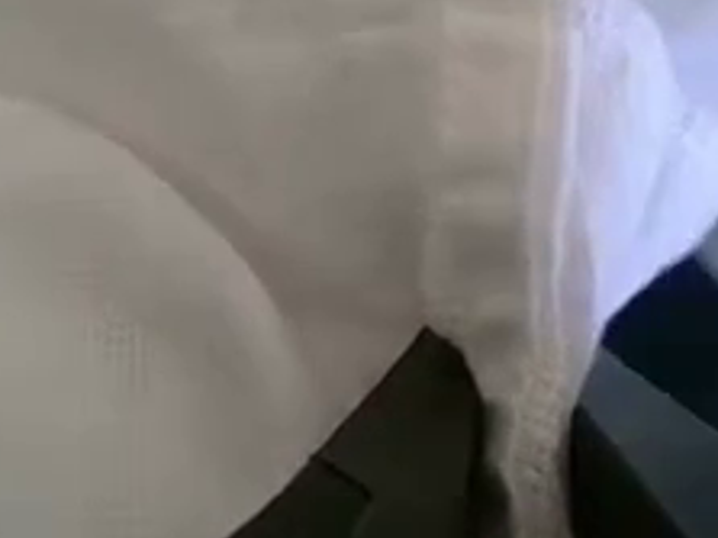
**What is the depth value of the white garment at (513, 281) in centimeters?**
Depth: 10.0 cm.

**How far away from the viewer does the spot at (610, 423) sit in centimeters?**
The spot at (610, 423) sits about 8.1 cm away.

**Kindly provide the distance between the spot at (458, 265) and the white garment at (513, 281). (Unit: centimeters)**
~0.6 cm

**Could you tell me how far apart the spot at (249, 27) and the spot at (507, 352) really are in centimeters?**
6.7 cm

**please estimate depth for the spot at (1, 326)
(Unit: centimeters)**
It's about 15.8 cm away.

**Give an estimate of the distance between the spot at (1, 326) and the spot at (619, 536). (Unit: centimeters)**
It's about 10.7 cm.

